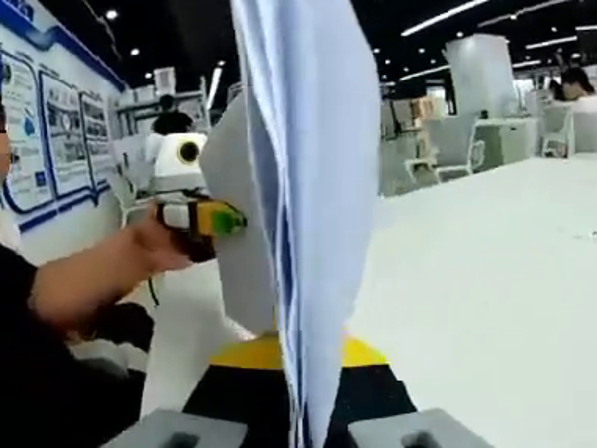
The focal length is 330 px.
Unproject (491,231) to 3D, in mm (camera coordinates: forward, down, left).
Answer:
(463, 19, -305)

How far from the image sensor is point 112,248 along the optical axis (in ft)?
1.300

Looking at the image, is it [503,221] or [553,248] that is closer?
[553,248]

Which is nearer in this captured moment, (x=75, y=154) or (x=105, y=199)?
(x=75, y=154)

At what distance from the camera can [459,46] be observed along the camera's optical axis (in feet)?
17.041

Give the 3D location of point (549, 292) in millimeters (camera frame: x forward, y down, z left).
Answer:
(269, 81, -261)

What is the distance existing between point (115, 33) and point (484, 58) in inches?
251.95

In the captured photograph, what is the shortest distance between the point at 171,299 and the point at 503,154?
363.4 centimetres

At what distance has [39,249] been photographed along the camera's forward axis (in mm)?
1720

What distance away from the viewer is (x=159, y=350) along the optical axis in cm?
31.5

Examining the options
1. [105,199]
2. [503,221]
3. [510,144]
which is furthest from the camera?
[105,199]

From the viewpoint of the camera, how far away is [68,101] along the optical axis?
2.449m

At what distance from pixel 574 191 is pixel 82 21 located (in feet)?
14.280

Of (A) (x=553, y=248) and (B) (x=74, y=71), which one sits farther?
(B) (x=74, y=71)

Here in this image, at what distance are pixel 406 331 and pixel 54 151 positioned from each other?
286.8cm

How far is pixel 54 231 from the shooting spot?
1989mm

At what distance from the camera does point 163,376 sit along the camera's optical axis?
0.271m

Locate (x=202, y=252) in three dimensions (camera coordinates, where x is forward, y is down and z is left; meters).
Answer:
(0.393, 0.037, 0.116)

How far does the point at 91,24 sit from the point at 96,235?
2487 mm

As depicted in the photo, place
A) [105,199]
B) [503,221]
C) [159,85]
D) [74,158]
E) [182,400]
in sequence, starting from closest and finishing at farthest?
[182,400]
[503,221]
[74,158]
[105,199]
[159,85]

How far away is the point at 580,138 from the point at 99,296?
8.619ft

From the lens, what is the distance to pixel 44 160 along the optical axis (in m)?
1.937

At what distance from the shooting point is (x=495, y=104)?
5.221 meters
